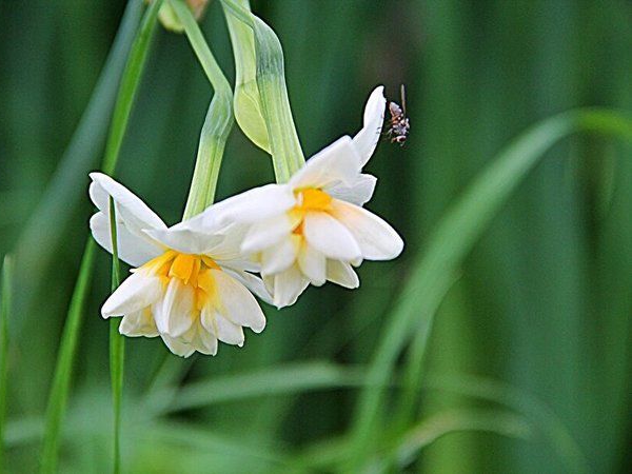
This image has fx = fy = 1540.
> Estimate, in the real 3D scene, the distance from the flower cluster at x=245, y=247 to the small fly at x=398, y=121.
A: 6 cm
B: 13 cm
A
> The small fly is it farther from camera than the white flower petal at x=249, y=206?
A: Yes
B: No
A
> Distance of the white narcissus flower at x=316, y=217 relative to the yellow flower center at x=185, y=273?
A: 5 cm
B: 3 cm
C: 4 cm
B
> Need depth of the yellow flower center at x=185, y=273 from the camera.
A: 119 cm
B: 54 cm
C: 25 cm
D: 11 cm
C
